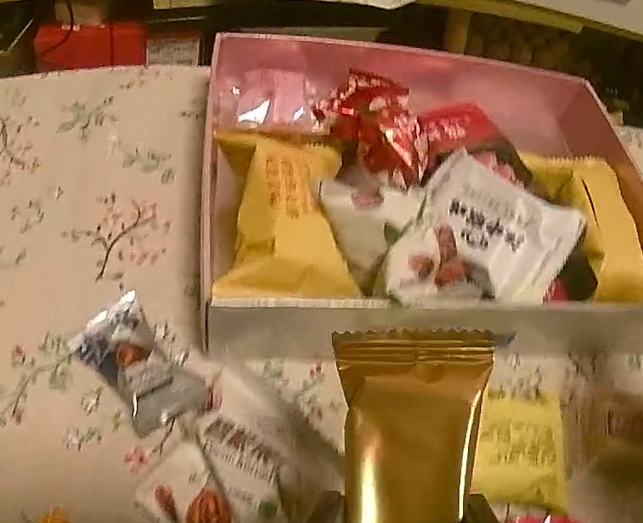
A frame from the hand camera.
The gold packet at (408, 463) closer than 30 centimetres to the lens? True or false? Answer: True
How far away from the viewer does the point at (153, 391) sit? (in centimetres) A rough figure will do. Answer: Roughly 25 centimetres
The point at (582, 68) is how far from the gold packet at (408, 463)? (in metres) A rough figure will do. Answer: Roughly 1.11 metres
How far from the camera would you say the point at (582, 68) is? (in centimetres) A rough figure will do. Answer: Roughly 106 centimetres
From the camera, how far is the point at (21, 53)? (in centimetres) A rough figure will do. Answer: Roughly 73 centimetres
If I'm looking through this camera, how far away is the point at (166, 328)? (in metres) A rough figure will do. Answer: Roughly 0.28 metres
